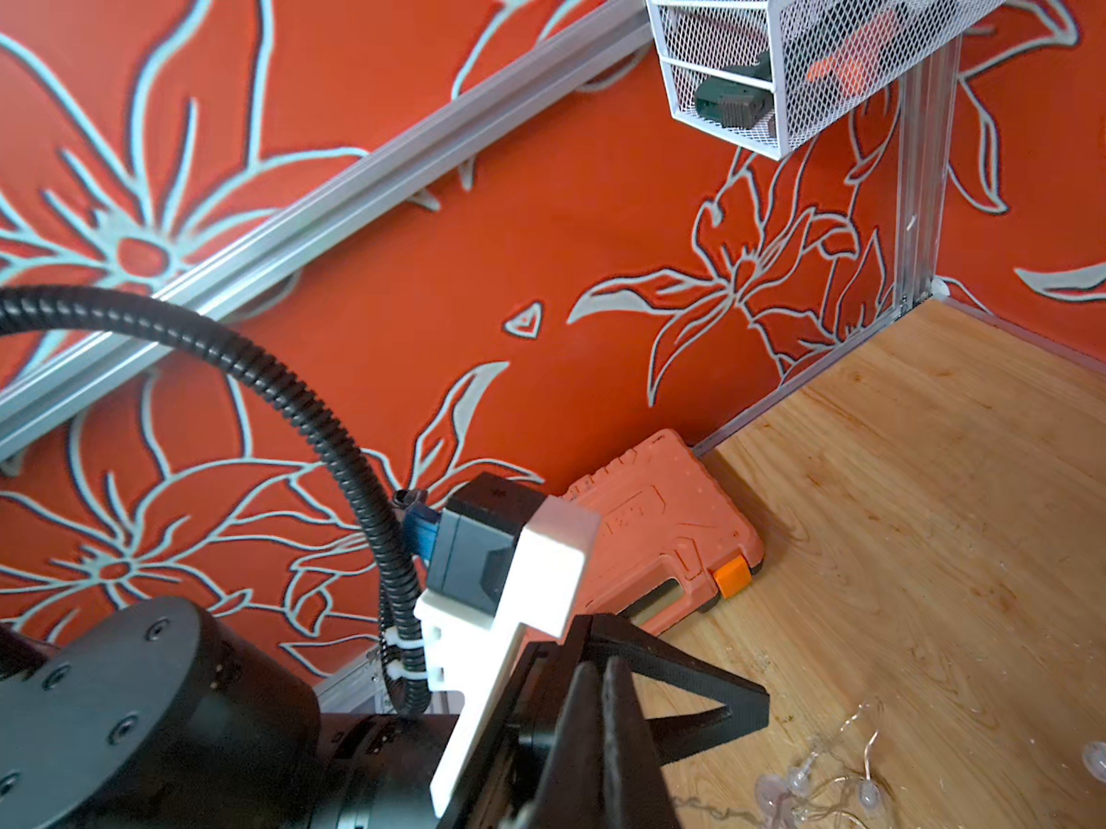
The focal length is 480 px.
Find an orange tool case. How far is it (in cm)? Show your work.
Pixel: (678, 535)
Endpoints: (604, 467), (690, 612)
Apparent size = sqrt((690 - 604)^2 + (612 - 467)^2) = 169 px
Real size ≈ 18.8 cm
Depth = focal length * real size / apparent size = 480 * 18.8 / 169 = 53.4 cm
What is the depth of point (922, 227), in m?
0.602
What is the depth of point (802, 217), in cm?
55.3
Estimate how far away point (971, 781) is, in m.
0.346
